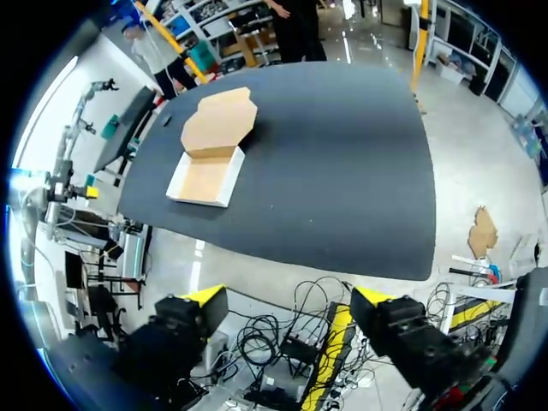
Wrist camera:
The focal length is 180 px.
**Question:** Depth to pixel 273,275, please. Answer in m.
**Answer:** The depth is 1.081 meters.

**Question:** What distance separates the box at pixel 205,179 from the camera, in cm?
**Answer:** Estimated at 43.5 centimeters.

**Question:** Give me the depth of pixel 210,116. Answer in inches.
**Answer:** Roughly 16.0 inches from the viewpoint.

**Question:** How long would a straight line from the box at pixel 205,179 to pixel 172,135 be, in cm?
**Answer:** Close to 36.1 centimeters.

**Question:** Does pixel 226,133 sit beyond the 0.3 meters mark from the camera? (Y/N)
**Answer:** Y

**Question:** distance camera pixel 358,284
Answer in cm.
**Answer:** Somewhere near 93.9 centimeters.

